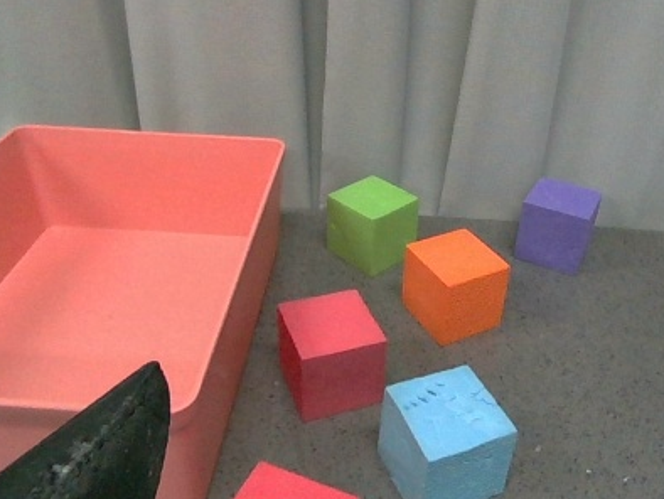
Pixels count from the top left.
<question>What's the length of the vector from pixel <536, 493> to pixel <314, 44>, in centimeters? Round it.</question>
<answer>44 cm.</answer>
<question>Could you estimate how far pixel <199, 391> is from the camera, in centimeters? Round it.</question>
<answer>35 cm.</answer>
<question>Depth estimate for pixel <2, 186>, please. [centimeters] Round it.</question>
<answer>60 cm.</answer>
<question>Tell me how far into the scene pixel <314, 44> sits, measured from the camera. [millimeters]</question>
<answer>643 mm.</answer>
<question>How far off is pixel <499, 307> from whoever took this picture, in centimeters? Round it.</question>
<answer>54 cm.</answer>
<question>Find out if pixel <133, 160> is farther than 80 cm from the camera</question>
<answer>No.</answer>
